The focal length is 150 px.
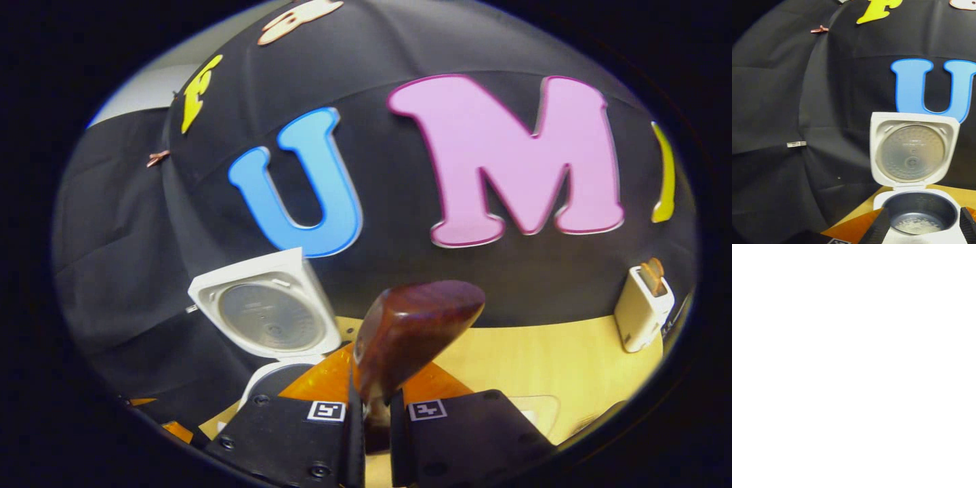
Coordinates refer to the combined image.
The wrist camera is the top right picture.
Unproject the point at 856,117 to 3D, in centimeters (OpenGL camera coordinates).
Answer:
(1.0, 2.5, -71.9)

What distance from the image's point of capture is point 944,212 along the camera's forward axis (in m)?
0.297

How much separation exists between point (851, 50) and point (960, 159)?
0.746 metres

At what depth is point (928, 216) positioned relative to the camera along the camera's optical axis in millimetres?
350

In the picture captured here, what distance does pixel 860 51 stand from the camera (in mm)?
645

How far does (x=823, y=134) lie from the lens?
31.02 inches

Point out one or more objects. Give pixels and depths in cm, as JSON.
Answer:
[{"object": "rice cooker", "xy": [921, 223], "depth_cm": 32.9}]

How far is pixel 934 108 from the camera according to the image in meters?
0.493

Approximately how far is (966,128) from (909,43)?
0.443 meters

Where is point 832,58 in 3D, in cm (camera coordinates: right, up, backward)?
(-15.3, 37.4, -74.8)

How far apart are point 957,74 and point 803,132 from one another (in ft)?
2.439

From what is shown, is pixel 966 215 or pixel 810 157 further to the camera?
pixel 810 157

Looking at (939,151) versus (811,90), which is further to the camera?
(811,90)

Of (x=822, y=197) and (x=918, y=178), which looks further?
(x=822, y=197)

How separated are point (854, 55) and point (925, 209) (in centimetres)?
76.6

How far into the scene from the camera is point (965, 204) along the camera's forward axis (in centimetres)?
40.3

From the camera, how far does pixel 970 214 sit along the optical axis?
78 mm

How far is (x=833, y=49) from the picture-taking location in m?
0.741
